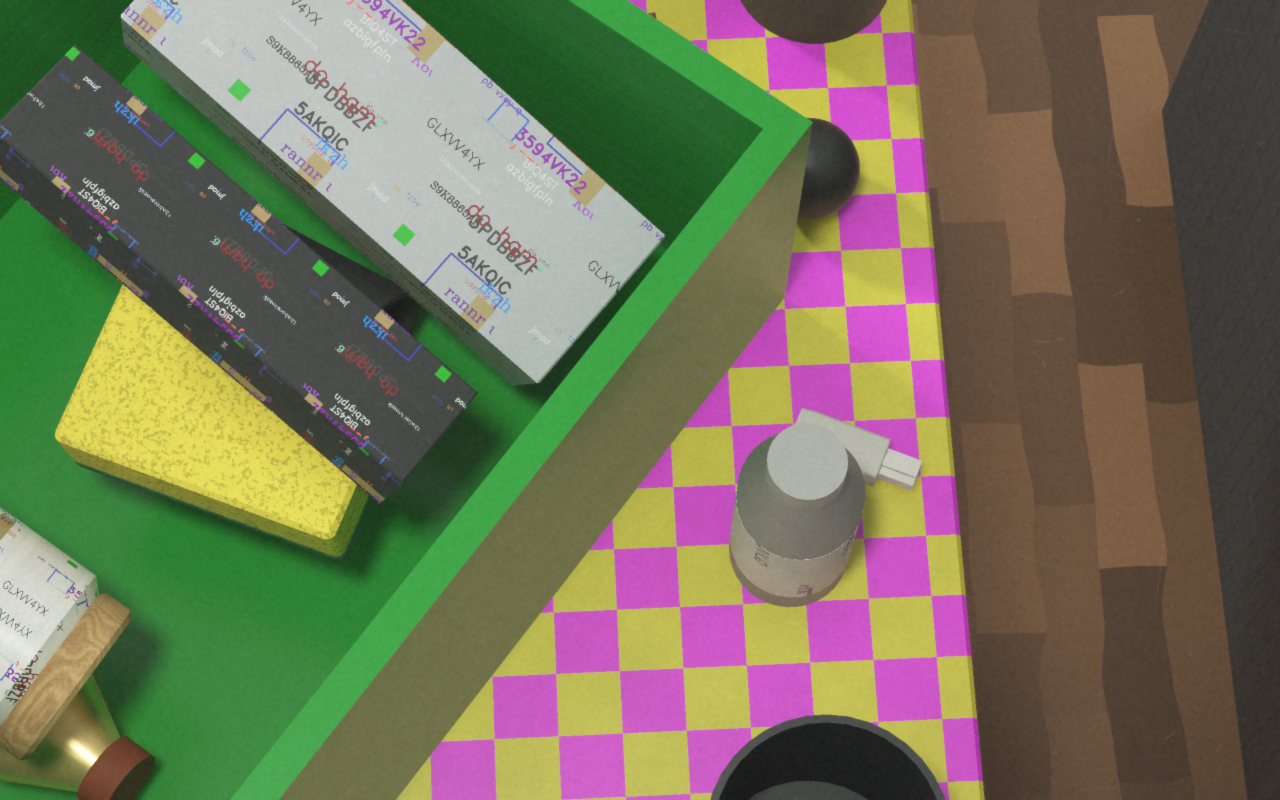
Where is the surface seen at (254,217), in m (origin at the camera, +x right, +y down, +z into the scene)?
(-0.139, -0.066, 1.005)

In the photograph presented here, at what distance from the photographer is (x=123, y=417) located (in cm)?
104.4

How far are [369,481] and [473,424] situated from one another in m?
0.138

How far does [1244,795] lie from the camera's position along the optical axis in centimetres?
178.5

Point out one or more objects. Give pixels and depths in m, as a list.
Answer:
- bottle (796, 516): 1.045 m

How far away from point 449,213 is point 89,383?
5.91 inches

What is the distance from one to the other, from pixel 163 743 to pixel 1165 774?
0.869m

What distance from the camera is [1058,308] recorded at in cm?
189.9

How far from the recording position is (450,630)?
3.290ft

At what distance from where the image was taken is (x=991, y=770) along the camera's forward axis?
1789 mm

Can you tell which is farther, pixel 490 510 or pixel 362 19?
pixel 362 19

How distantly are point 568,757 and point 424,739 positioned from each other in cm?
6.3

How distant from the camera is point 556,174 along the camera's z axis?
1046 mm

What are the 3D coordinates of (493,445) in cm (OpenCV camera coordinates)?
(-6.0, 1.9, 115.0)

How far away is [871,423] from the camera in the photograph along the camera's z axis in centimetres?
115.8

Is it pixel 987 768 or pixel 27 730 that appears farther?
pixel 987 768

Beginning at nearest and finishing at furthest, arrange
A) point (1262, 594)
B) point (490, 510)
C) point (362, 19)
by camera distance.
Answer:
point (490, 510)
point (362, 19)
point (1262, 594)

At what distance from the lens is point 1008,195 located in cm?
192.7
